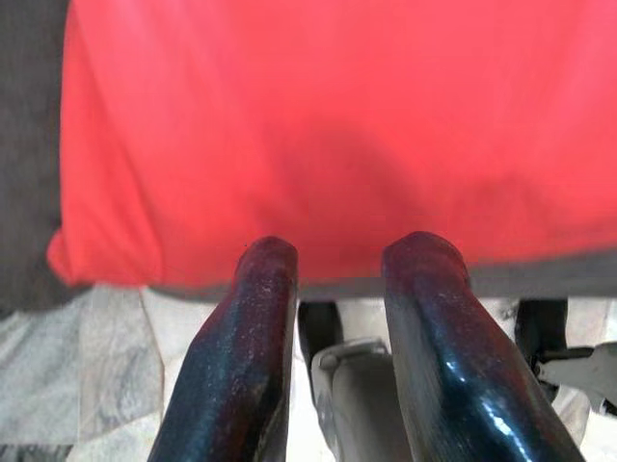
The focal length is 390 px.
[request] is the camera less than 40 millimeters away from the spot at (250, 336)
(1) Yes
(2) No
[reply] (2)
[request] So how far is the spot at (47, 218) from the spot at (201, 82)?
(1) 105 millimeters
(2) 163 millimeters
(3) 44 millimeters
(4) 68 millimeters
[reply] (1)
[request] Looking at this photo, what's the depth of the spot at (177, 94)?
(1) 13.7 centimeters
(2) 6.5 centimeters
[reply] (1)
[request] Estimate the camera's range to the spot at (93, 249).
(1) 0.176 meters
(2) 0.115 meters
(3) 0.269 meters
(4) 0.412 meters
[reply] (1)
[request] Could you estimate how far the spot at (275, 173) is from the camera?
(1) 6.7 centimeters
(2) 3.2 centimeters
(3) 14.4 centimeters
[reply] (3)
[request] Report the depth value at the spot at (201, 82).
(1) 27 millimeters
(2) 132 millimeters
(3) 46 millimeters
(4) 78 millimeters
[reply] (2)
